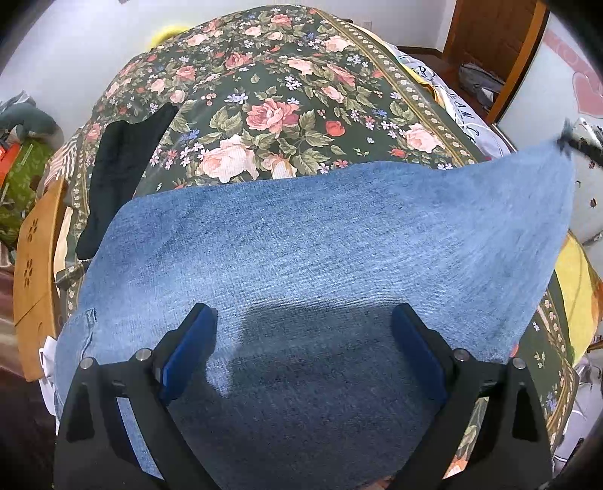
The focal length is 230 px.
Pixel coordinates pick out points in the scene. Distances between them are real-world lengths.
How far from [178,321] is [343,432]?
0.350ft

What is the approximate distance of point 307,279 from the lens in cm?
13.1

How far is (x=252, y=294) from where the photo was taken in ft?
0.414

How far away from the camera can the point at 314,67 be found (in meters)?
0.271

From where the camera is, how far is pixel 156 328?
0.113m

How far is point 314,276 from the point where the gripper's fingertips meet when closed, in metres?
0.018

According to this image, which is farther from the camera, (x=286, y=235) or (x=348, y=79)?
(x=348, y=79)

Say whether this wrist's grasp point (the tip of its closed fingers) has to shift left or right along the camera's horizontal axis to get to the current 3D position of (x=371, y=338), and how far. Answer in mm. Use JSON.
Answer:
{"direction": "right", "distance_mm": 36}

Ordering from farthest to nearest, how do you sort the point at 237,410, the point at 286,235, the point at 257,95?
the point at 257,95
the point at 286,235
the point at 237,410

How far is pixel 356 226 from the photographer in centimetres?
15.2

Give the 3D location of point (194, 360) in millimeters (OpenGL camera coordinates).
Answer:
(-47, -51, -84)

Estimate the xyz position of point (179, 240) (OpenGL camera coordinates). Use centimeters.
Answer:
(-8.5, 0.2, -14.7)

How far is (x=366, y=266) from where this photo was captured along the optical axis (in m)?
0.135

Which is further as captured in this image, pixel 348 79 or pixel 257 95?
pixel 348 79

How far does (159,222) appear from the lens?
0.509ft

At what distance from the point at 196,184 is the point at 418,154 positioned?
0.269 metres

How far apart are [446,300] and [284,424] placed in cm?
11.3

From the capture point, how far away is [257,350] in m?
0.106

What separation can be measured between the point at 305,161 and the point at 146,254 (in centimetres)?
17.4

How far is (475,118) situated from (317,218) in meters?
0.425

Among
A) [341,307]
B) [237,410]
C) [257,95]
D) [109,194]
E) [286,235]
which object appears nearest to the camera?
[237,410]

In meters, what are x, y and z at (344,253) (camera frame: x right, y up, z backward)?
(0.027, -0.006, -0.141)

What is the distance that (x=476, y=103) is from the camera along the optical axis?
3.547ft

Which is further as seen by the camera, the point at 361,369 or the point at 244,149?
the point at 244,149

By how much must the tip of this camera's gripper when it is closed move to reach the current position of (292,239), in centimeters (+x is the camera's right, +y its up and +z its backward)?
(-0.6, 3.7, -1.7)

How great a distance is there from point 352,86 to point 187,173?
27.6 cm

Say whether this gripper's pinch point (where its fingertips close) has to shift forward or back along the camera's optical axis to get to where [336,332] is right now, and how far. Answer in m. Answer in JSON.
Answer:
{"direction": "back", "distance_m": 0.019}
